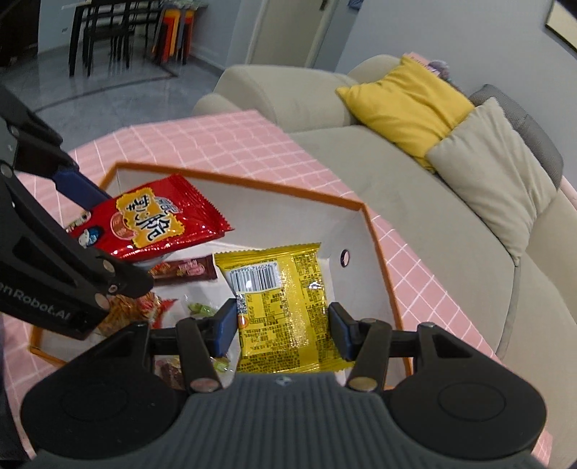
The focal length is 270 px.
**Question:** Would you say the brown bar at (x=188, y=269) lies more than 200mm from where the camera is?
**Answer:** Yes

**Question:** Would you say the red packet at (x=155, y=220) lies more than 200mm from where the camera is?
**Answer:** No

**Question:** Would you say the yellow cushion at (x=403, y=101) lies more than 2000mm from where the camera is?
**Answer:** No

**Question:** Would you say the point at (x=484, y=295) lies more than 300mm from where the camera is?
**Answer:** Yes

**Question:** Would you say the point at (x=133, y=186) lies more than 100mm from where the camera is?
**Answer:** Yes

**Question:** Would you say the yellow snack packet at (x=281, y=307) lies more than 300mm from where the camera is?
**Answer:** No

